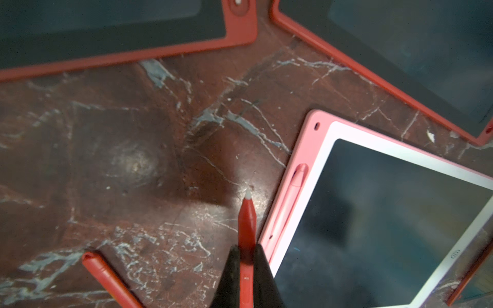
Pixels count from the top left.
### What three-part shift, in the hand's frame, reaches the pink stylus seen at (x=296, y=180), in m?
Right by 0.034m, up by 0.021m, forward by 0.034m.

### Estimate depth: the white tablet seen at (x=379, y=213). Measure in m.
0.151m.

### Which way, up or down in its own camera frame, should the end effector shift to point directly at the red stylus seen at (x=98, y=267)?
Down.

